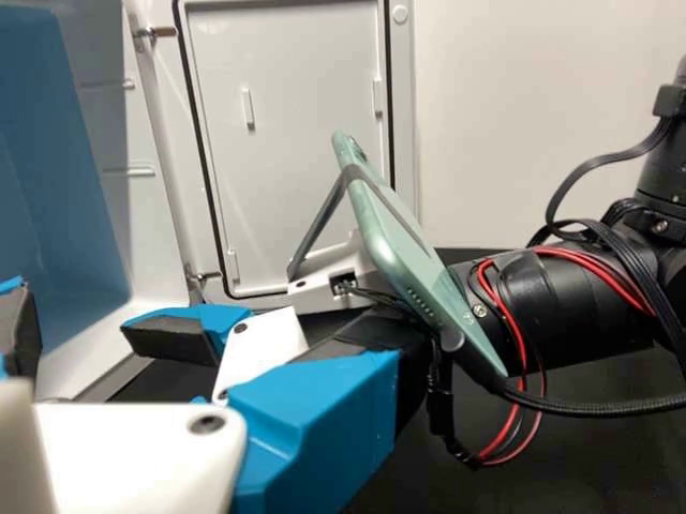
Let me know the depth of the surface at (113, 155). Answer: Roughly 53.2 cm from the viewpoint.
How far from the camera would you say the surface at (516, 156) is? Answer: 65.5 cm, roughly.
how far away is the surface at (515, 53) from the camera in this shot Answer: Estimated at 59.8 cm.
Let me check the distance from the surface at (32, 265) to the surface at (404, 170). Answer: Roughly 49.5 cm in a straight line.
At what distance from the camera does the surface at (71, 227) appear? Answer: Roughly 60.5 cm from the viewpoint.
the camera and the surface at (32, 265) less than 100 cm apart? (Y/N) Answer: Y
